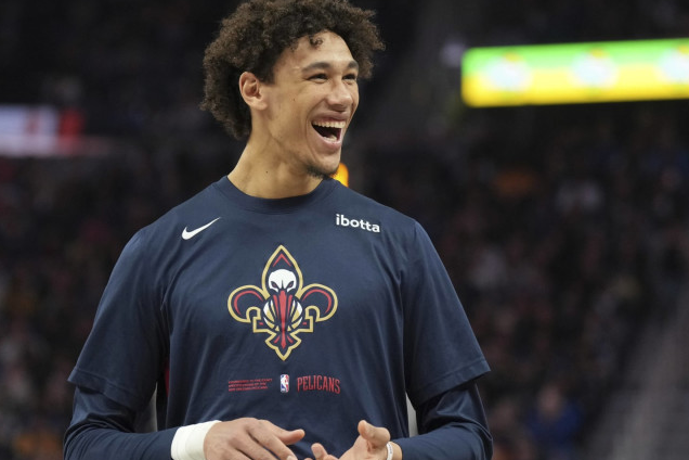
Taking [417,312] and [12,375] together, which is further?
[12,375]

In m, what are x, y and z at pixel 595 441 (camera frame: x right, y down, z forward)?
(2.76, 2.32, 29.22)

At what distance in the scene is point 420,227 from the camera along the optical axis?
6.93 meters

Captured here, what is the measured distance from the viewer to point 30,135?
145ft

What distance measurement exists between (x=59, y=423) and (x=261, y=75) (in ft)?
78.3

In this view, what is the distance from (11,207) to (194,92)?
22.5 feet

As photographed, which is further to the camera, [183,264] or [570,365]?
[570,365]

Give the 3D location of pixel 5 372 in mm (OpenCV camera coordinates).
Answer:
(-3977, 1674, 31186)

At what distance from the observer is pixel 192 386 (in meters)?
6.50

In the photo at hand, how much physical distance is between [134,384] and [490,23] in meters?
38.9

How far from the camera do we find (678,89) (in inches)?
1599

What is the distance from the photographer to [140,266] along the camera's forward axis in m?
6.69

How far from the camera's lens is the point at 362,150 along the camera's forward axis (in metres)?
40.3

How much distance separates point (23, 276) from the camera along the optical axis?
35061 mm

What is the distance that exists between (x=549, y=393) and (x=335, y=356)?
22.7 meters

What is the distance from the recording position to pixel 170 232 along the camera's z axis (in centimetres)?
675

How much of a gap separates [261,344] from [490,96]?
1394 inches

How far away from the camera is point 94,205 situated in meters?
38.5

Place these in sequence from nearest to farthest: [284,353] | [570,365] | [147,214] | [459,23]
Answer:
[284,353]
[570,365]
[147,214]
[459,23]

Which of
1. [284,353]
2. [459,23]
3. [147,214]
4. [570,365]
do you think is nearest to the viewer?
[284,353]

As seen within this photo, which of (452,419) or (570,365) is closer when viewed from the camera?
(452,419)

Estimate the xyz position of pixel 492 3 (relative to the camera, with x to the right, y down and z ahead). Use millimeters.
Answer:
(2562, -3913, 46060)

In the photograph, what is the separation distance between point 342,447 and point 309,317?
33 cm
